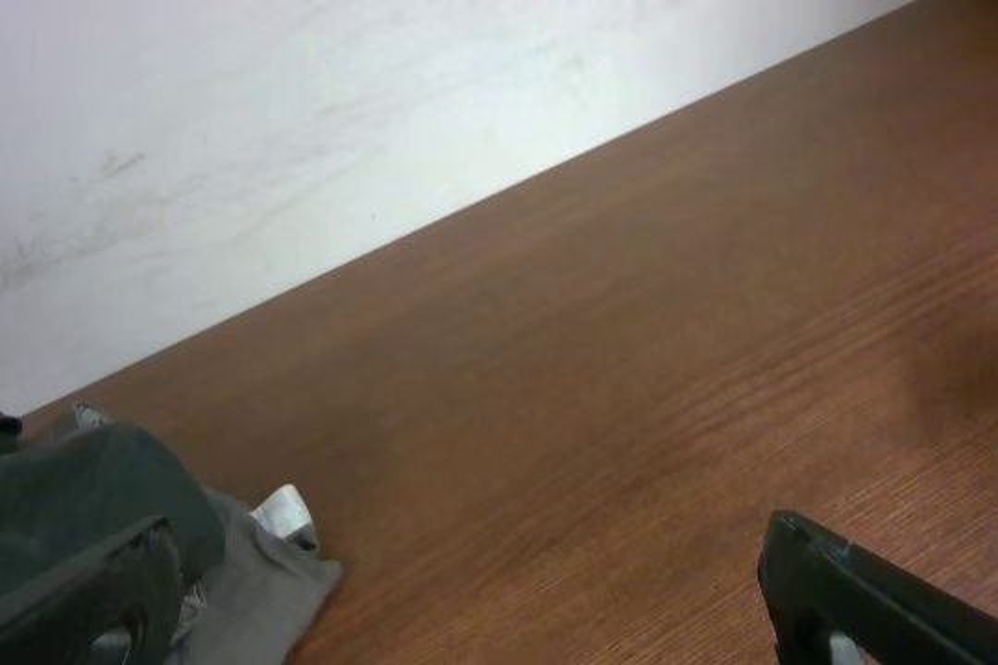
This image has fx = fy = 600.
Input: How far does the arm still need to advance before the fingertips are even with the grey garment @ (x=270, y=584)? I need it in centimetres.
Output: About 12.9 centimetres
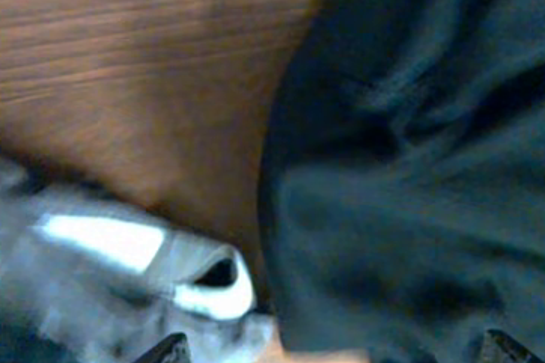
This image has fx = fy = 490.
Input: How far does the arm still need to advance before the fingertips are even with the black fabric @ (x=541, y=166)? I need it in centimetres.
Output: About 13.8 centimetres
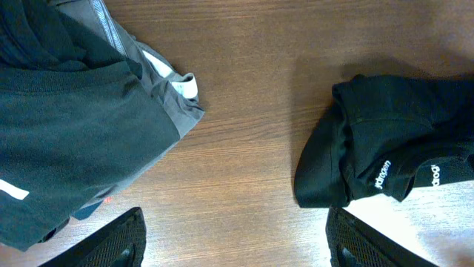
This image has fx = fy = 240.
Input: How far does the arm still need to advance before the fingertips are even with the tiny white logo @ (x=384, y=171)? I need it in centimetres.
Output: About 18.2 centimetres
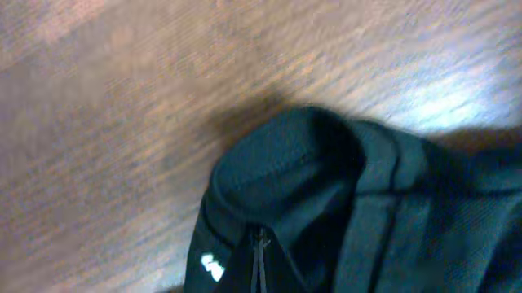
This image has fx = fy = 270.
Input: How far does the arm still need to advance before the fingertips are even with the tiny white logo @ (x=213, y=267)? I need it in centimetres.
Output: About 0.5 centimetres
